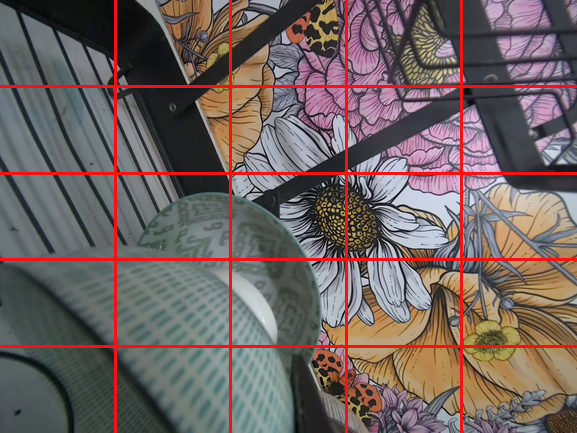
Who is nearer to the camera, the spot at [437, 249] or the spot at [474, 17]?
the spot at [474, 17]

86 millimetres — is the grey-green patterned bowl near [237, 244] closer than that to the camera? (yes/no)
no

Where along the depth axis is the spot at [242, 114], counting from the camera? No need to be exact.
385 millimetres

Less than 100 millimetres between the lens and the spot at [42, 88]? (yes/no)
no

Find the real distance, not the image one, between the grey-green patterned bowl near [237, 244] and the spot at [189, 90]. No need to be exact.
116 millimetres

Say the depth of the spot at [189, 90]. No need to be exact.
186 millimetres

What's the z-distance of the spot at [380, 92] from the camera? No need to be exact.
335 millimetres

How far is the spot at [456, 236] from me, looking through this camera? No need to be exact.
334 millimetres

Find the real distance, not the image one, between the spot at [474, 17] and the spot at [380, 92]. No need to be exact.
207 millimetres

